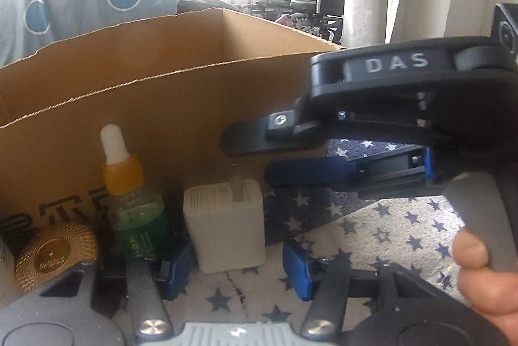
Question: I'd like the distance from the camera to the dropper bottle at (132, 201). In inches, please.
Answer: Its depth is about 5.5 inches.

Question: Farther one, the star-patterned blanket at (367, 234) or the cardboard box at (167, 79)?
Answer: The star-patterned blanket, it's more distant.

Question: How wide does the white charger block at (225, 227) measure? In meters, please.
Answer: About 0.041 meters across.

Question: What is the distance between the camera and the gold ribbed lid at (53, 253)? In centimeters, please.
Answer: The camera is 13.1 centimeters from the gold ribbed lid at (53, 253).

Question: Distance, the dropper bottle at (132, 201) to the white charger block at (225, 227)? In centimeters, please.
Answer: Around 5.1 centimeters.

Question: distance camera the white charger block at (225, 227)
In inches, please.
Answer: 5.9 inches.

